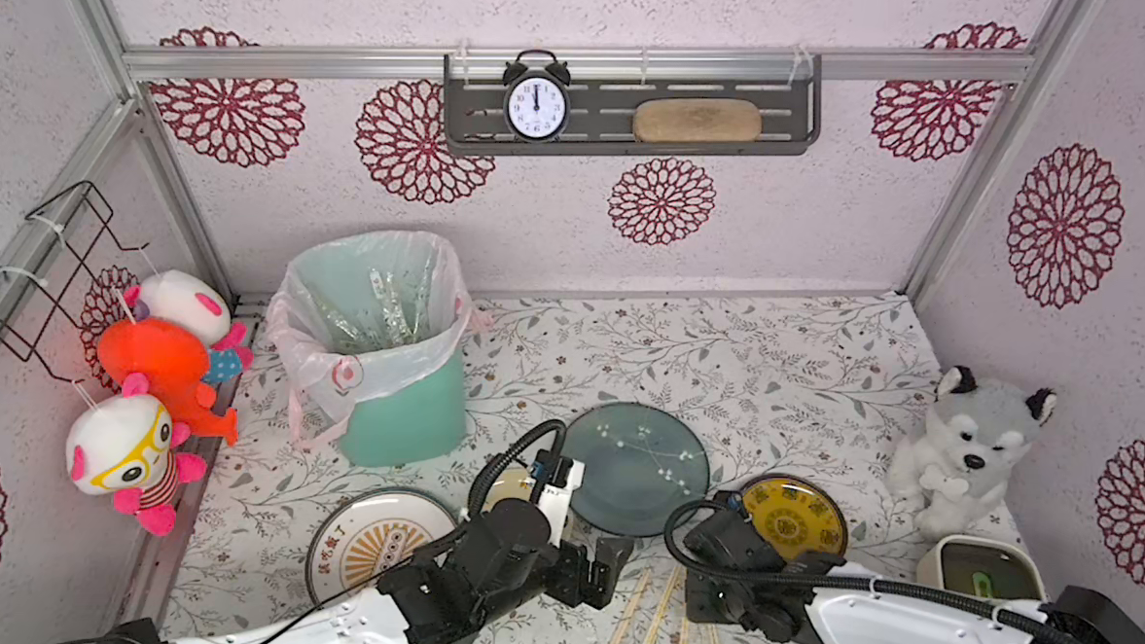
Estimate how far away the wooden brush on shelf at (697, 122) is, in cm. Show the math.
Opposite edges: (629, 122), (765, 122)
True size ≈ 17.4 cm
Apparent size = 765 − 629 = 136 px
Focal length ≈ 720 px
Distance from the camera = focal length × true size / apparent size = 720 × 17.4 / 136 = 92.1 cm
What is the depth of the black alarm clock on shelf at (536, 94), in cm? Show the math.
Opposite edges: (536, 48), (536, 141)
True size ≈ 12.2 cm
Apparent size = 141 − 48 = 93 px
Distance from the camera = focal length × true size / apparent size = 720 × 12.2 / 93 = 94.5 cm
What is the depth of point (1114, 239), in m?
0.854
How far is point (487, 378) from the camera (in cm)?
112.7
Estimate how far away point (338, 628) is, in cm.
53.9
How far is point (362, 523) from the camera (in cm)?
96.1
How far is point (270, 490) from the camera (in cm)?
100.5
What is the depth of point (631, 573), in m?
0.926
